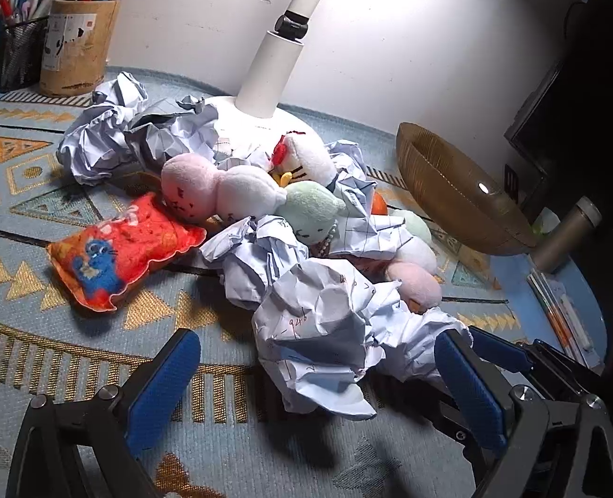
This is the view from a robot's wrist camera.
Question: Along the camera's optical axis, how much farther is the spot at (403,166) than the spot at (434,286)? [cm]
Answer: 12.5

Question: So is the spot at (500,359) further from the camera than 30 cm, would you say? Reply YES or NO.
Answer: NO

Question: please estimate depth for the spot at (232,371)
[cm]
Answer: 13.5

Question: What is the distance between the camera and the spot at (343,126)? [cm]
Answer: 42.0

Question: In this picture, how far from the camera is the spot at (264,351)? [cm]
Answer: 11.7

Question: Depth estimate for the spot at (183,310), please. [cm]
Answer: 14.6

